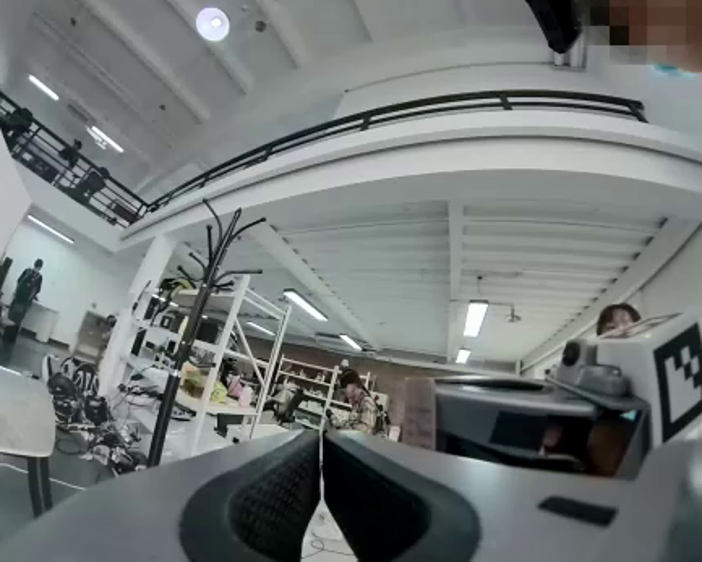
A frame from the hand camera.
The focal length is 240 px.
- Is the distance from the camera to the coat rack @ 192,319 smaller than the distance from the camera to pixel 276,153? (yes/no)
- Yes
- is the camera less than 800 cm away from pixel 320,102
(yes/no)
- Yes
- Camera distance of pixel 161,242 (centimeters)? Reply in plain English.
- Relative to the camera, pixel 161,242 sits at a depth of 276.7 cm.
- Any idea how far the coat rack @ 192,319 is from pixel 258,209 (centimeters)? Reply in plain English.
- The 3D distance between the coat rack @ 192,319 and pixel 258,209 comes to 147.5 cm.
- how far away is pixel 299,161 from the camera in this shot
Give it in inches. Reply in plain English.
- The distance between the lens and pixel 299,161 is 73.8 in.
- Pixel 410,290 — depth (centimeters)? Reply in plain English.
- In this image, the depth of pixel 410,290 is roughly 357.1 cm.
